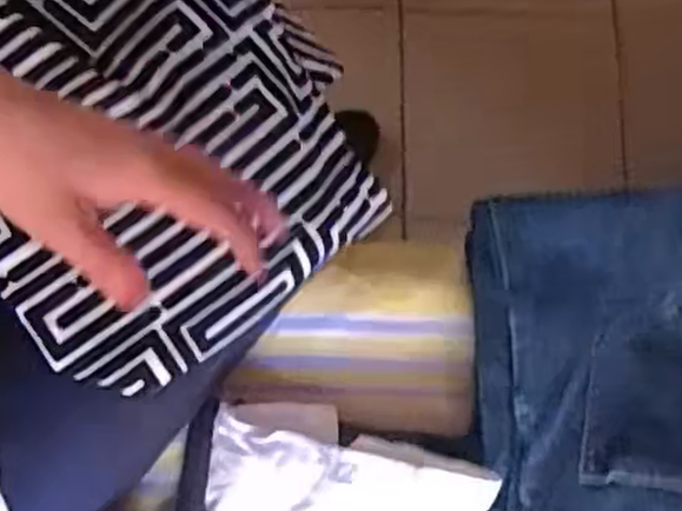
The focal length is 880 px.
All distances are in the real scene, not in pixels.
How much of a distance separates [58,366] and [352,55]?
869 mm

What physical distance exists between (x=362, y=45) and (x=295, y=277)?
78.9cm

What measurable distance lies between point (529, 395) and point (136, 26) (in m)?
0.367

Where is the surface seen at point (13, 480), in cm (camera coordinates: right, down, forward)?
(-21.3, 14.7, 54.7)

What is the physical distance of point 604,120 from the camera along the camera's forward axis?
4.286 ft

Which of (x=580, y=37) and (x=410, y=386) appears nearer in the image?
(x=410, y=386)

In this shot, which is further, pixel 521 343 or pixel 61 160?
pixel 521 343

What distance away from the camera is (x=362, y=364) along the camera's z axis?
2.217 ft

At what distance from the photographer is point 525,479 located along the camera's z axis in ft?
2.022

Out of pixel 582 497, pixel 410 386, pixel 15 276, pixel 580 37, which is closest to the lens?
pixel 15 276

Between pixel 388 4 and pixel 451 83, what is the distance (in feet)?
0.481

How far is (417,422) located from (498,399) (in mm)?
66

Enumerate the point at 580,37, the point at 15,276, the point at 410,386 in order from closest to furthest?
the point at 15,276, the point at 410,386, the point at 580,37

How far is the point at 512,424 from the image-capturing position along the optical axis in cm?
63.5

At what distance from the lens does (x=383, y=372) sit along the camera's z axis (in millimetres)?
677

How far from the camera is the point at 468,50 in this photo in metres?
1.292

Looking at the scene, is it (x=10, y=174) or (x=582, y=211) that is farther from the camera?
(x=582, y=211)

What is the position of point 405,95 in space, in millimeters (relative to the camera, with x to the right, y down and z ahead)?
(92, -234, 1316)

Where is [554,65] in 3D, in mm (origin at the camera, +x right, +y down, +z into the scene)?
(295, -267, 1288)

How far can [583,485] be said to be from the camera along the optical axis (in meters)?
0.612

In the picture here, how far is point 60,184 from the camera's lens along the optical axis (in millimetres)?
377

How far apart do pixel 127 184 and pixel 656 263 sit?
40.9 centimetres

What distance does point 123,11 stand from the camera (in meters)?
0.546
